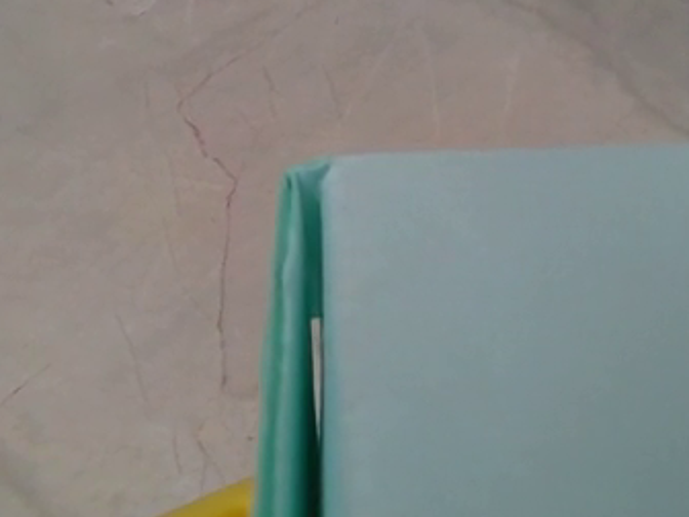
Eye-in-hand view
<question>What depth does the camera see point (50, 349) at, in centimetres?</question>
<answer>Around 17.1 centimetres</answer>
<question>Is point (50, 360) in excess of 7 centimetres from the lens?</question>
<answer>Yes</answer>
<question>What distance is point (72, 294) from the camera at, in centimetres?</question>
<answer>Around 18.0 centimetres</answer>
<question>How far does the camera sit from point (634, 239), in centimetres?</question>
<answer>Around 5.9 centimetres</answer>
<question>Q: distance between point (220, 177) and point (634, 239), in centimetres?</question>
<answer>Around 15.6 centimetres</answer>
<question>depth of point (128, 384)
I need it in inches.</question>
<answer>Around 6.5 inches</answer>
